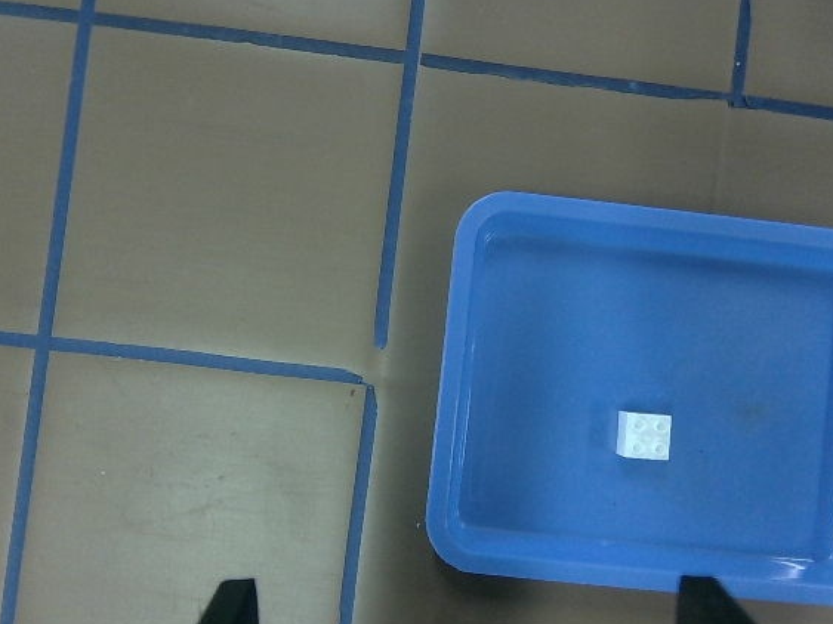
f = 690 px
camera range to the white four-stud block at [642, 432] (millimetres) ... 477
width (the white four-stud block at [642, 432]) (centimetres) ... 3
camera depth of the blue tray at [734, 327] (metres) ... 0.50
